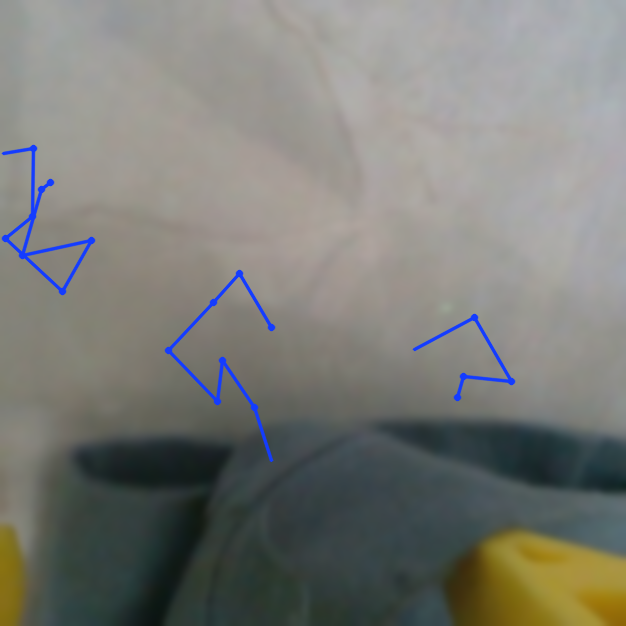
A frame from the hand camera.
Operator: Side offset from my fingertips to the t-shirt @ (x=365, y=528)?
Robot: right: 1.8 cm
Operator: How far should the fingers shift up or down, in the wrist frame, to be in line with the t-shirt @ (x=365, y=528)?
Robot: up: 0.9 cm
